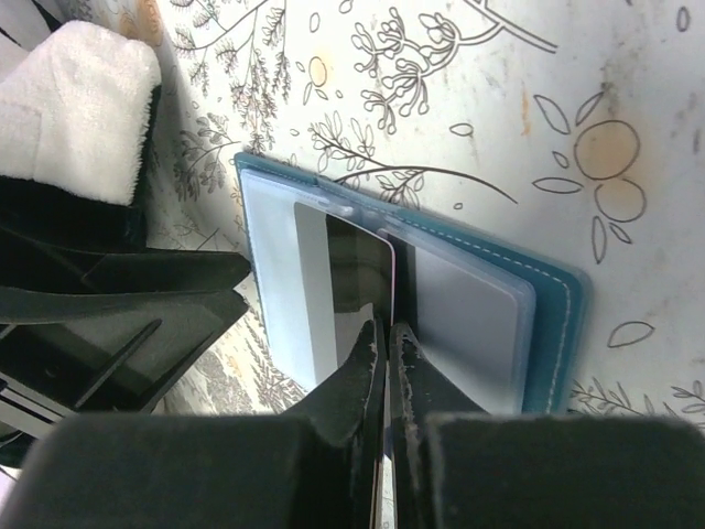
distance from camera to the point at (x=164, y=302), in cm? Looks like 20 cm.
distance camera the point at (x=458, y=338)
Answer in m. The camera is 0.13 m from the point at (x=458, y=338).
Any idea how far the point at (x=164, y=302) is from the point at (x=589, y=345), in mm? Estimated: 165 mm.
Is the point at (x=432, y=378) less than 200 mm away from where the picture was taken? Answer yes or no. Yes
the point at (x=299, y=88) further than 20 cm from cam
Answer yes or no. No
